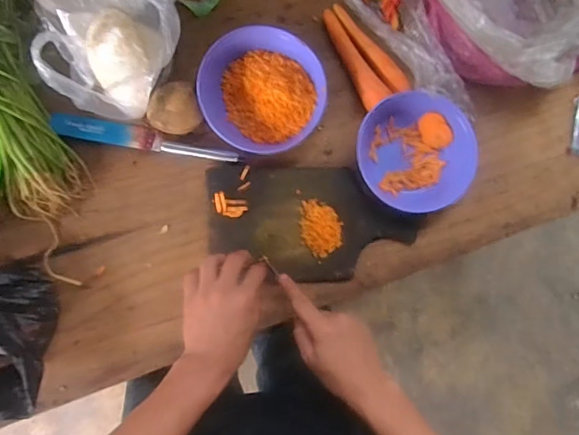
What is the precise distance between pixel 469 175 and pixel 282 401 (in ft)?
1.143

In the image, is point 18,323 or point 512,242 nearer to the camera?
point 18,323

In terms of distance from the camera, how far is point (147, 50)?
1.797 ft

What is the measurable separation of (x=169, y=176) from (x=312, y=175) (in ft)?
0.584

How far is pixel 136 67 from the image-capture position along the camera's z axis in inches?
21.47

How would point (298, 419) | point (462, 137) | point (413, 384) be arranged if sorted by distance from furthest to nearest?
point (413, 384) > point (462, 137) > point (298, 419)

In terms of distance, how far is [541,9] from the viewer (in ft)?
2.071

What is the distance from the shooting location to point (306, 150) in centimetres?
61.1

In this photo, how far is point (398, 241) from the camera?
0.606 m

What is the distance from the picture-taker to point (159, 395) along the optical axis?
17.70 inches

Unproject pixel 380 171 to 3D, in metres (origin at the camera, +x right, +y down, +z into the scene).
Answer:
(0.120, -0.060, 0.606)

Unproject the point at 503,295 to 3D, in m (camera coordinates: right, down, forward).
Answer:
(0.730, 0.265, 1.548)

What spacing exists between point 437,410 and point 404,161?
1219mm

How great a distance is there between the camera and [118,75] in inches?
21.69

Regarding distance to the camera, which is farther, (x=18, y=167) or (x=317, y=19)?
(x=317, y=19)

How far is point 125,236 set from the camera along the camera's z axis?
0.587 meters

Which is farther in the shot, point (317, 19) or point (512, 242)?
point (512, 242)

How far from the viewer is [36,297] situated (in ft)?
1.828

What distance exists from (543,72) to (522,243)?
1145 mm

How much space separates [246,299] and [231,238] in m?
0.104

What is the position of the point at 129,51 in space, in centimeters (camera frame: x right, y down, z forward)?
(-17.7, -18.5, 54.3)

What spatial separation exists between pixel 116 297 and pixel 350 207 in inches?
12.04

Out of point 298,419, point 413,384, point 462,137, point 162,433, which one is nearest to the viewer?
point 162,433
